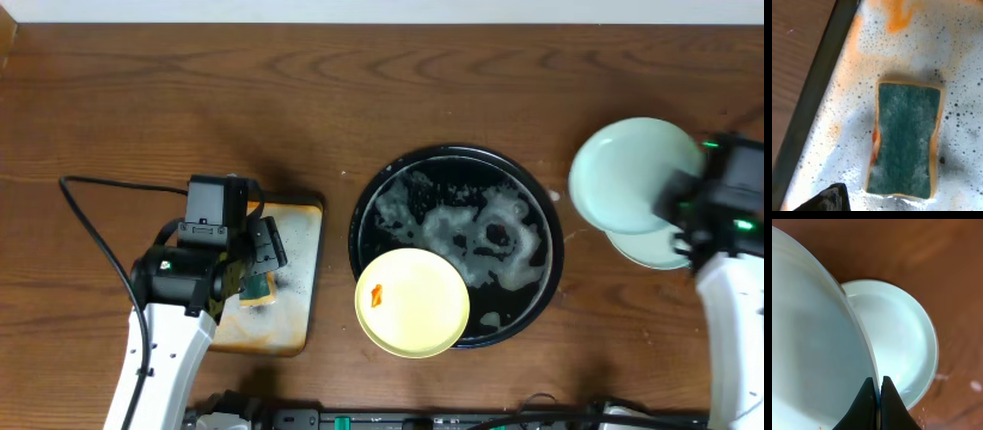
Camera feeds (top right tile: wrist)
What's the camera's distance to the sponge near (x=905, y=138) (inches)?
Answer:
8.7in
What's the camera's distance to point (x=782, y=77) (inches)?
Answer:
10.6in
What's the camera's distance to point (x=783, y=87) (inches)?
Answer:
10.6in
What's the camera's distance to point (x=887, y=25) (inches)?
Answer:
9.5in
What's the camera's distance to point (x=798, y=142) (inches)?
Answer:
10.2in
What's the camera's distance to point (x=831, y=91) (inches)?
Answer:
10.0in
